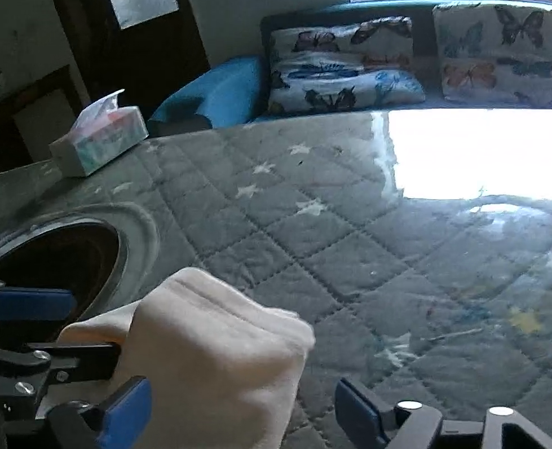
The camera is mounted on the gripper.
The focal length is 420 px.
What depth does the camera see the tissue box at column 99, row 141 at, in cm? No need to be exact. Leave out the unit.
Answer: 54
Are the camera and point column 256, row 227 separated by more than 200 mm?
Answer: yes
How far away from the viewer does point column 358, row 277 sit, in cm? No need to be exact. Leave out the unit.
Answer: 25
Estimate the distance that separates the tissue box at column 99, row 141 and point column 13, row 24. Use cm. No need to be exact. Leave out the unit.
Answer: 247
